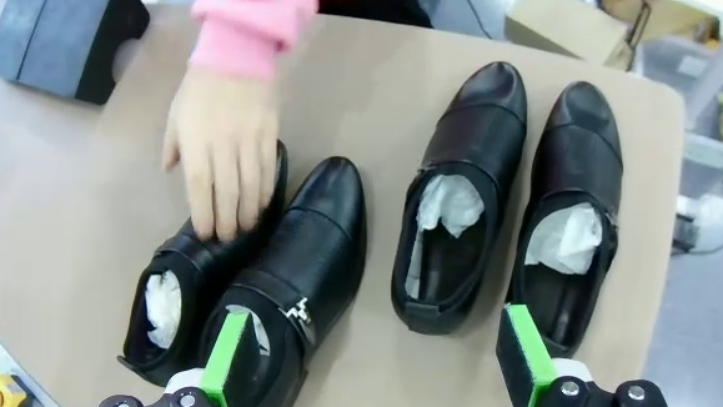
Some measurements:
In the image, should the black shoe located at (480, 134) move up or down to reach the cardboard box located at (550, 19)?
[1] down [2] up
2

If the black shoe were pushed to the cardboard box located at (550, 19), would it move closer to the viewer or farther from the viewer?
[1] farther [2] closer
1

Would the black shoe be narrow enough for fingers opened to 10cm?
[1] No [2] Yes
2

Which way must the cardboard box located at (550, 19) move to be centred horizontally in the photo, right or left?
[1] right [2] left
2

